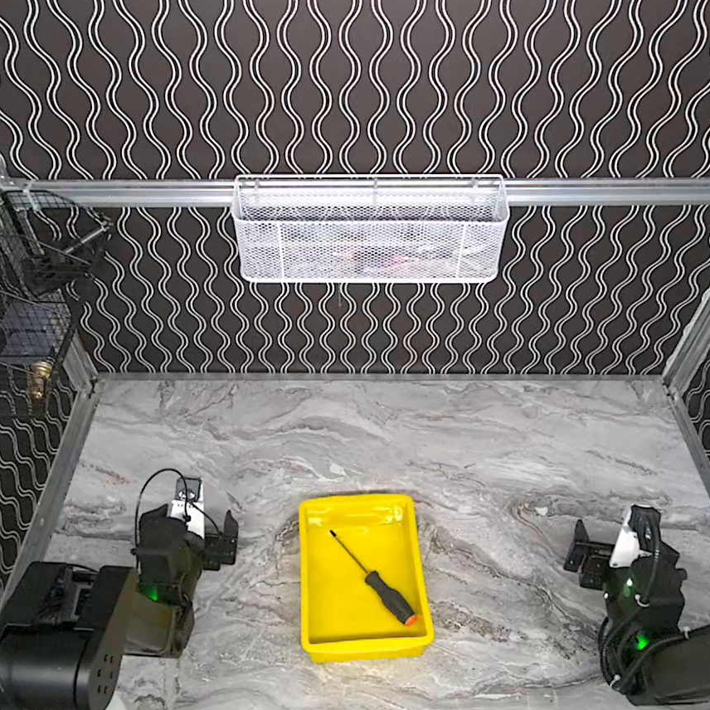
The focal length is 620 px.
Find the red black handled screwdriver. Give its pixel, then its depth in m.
(388, 597), 0.918 m
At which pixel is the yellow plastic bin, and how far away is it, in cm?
(362, 586), 94.4 cm
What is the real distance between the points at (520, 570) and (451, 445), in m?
0.264
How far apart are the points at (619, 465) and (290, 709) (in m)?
0.695
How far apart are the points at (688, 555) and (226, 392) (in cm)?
85.6
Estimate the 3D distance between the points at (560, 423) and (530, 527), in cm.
25.2
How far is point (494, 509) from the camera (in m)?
1.039
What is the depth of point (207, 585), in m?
0.953
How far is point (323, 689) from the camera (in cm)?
86.0
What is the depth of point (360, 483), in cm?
107.0
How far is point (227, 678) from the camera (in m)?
0.869
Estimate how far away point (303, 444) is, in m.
1.131
